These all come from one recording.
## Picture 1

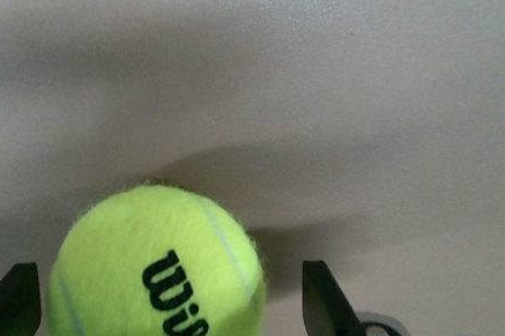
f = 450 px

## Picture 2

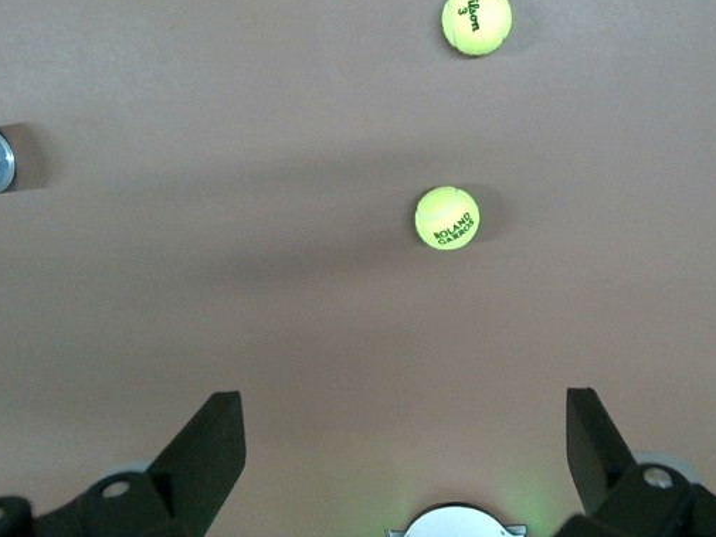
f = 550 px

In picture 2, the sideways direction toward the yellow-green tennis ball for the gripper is right.
